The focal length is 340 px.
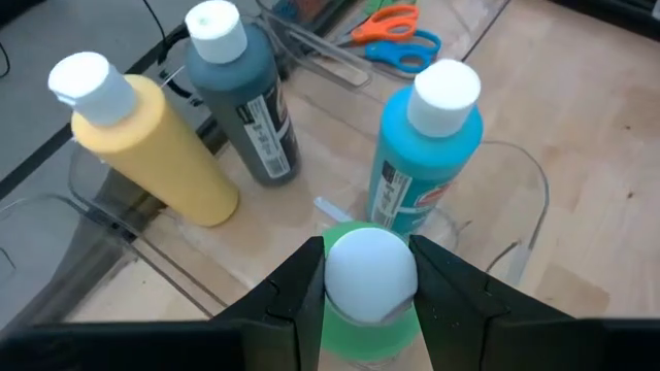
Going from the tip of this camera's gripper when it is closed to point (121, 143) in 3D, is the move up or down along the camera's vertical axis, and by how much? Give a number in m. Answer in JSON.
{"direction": "up", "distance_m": 0.042}

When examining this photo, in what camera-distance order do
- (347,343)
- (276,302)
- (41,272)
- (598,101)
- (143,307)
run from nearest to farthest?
1. (276,302)
2. (347,343)
3. (41,272)
4. (143,307)
5. (598,101)

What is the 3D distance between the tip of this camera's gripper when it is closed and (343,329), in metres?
0.030

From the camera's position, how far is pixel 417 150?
0.156m

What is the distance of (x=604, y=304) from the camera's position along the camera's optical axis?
0.255 metres

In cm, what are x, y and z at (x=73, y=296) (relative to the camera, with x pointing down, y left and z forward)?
(8.7, 21.0, 26.8)

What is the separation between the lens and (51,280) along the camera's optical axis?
249 millimetres

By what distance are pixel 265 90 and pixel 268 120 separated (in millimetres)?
26

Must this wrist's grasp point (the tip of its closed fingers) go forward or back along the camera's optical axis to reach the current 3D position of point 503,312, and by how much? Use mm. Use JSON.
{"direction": "back", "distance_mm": 50}

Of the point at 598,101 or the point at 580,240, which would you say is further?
the point at 598,101

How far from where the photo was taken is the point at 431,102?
13.4cm

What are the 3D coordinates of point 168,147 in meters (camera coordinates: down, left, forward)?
(-0.023, 0.092, 0.186)

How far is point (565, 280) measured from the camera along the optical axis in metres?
0.263

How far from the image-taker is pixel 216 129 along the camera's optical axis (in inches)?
12.28

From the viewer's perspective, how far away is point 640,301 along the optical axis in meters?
0.255

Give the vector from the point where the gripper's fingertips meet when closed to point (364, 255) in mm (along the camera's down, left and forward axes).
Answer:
(0, 1, -14)

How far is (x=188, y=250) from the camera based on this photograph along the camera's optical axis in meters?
0.288

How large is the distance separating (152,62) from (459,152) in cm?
183.4

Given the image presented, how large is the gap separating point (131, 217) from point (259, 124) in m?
0.157

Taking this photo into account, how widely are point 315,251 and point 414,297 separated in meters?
0.031

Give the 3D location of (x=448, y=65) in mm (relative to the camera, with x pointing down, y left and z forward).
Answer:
(-52, -48, 139)

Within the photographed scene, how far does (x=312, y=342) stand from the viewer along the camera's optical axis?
0.258ft

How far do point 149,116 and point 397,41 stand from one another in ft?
0.897

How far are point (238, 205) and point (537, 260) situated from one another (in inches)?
10.15

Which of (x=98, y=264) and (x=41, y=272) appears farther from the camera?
(x=98, y=264)

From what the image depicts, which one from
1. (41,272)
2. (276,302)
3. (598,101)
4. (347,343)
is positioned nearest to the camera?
(276,302)

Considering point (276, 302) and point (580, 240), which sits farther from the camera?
point (580, 240)
